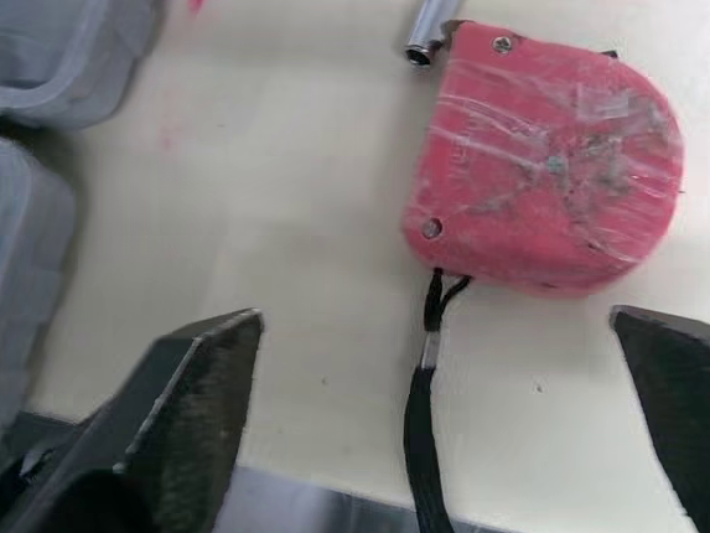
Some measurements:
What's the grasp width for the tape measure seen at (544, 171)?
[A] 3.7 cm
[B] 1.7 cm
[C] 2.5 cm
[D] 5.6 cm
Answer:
D
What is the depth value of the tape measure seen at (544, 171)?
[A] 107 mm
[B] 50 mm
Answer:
A
